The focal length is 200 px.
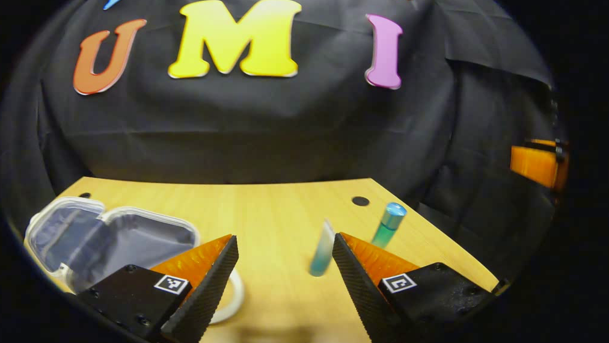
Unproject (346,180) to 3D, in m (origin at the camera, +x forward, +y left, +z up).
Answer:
(0.654, -0.146, -0.038)

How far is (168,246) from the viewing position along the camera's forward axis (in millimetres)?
258

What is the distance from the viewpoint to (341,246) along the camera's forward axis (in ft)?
0.414

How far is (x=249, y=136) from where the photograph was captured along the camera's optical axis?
49.3 cm

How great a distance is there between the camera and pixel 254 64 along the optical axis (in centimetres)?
41.0

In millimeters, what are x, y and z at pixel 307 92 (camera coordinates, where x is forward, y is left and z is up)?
(485, -11, 242)

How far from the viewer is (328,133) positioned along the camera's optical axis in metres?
0.560

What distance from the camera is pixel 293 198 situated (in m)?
0.518

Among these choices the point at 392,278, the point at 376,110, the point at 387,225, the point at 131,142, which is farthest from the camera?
the point at 376,110

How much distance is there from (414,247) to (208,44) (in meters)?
0.762

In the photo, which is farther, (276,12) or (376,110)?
(376,110)

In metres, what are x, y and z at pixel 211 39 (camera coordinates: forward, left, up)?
(0.342, 0.234, 0.387)

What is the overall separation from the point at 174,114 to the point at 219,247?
0.459 metres

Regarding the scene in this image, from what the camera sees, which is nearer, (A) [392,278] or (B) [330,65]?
(A) [392,278]

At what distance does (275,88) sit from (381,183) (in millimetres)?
557

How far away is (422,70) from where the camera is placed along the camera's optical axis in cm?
56.1

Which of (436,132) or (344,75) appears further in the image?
(436,132)

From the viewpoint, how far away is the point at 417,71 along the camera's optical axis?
55.7cm

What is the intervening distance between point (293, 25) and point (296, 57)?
4.71 inches

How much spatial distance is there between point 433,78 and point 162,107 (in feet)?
3.247

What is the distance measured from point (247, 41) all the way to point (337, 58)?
0.261 metres

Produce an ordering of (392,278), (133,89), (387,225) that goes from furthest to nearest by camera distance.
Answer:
1. (133,89)
2. (387,225)
3. (392,278)

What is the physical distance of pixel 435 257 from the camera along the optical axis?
0.325 m
